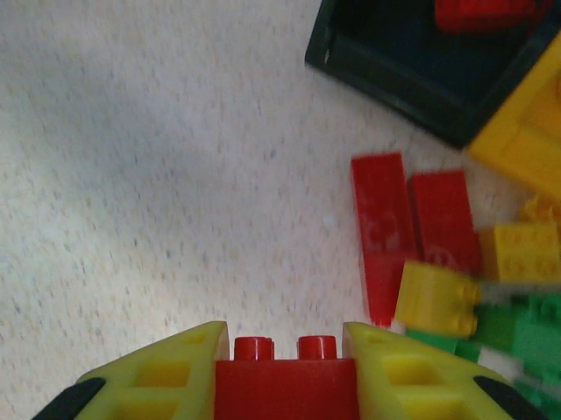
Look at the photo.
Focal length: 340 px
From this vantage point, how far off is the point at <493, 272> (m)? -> 0.191
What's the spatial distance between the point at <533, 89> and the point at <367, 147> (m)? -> 0.100
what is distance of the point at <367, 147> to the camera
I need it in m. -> 0.246
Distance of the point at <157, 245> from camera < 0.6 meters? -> yes
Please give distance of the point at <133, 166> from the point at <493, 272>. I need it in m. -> 0.255
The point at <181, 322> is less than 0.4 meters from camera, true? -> yes
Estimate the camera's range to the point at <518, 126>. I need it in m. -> 0.186
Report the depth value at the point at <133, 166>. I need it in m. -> 0.266
